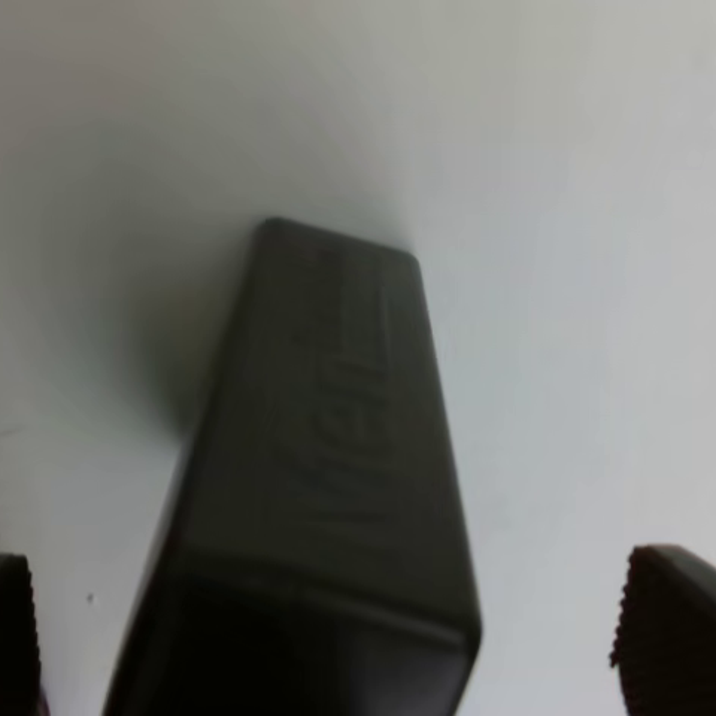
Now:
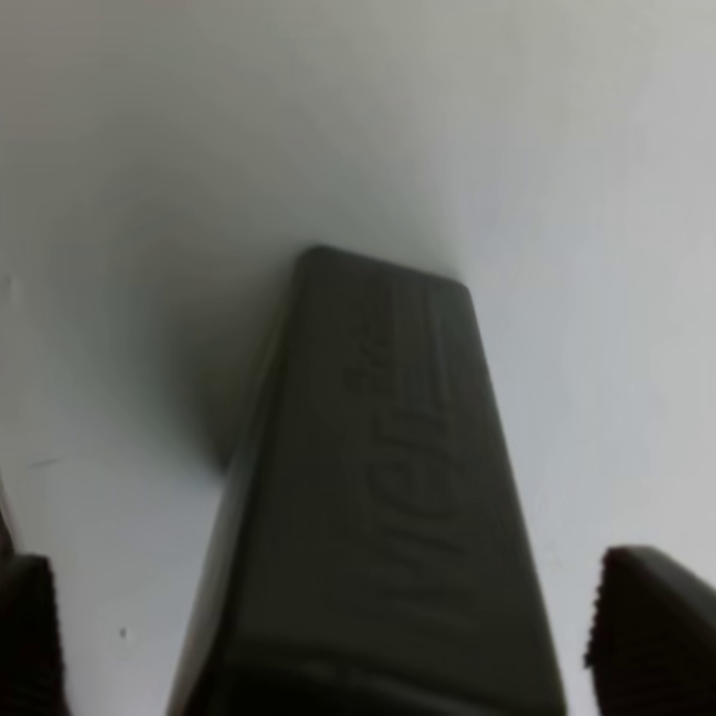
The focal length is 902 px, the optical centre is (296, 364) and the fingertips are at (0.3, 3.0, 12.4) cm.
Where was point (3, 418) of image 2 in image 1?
out of view
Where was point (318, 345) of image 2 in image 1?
[269, 305]
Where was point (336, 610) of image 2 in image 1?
[272, 529]
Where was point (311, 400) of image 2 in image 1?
[259, 352]
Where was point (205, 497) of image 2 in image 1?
[163, 458]
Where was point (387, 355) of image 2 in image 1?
[333, 316]
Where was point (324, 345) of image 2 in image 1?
[274, 305]
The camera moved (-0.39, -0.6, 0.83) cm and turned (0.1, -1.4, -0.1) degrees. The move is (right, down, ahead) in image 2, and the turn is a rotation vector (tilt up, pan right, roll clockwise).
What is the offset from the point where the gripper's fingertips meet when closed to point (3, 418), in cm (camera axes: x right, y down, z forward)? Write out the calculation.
Match in image 1: out of view, so can't triangulate
Depth ≈ 18.5 cm
Right of the camera = (x - centre x) × depth / focal length = (3 - 296) × 18.5 / 902 = -6.0 cm
Down from the camera = (y - centre y) × depth / focal length = (418 - 364) × 18.5 / 902 = 1.1 cm
From the fingertips = (right, down, depth) - fingertips = (-6.0, 1.1, 18.5) - (0.3, 3.0, 12.4) = (-6.3, -1.9, 6.1) cm
Between the fingers? no
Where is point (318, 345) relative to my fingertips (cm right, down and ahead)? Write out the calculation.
Match in image 1: (269, 305)
Lens distortion: small
Corrected for the turn = (269, 305) rotated by (-0.1, 1.4, 0.1) degrees = (291, 307)
Parallax in y = 307 - 345 = -38 px
Pixels from centre = 307 - 364 = -57 px
Depth = (focal length × move down - pixels from centre × move ahead) / parallax = (902 × (-0.6) - (-57) × 0.83) / (-38) = (-541.2 - (-47.31)) / (-38) = -493.89 / (-38) = 13.0 cm
Right of the camera = (x - centre x) × depth / focal length = (318 - 296) × 13.0 / 902 = 0.3 cm
Down from the camera = (y - centre y) × depth / focal length = (345 - 364) × 13.0 / 902 = -0.3 cm
From the fingertips = (right, down, depth) - fingertips = (0.3, -0.3, 13.0) - (0.3, 3.0, 12.4) = (0.0, -3.3, 0.6) cm
Between the fingers? no
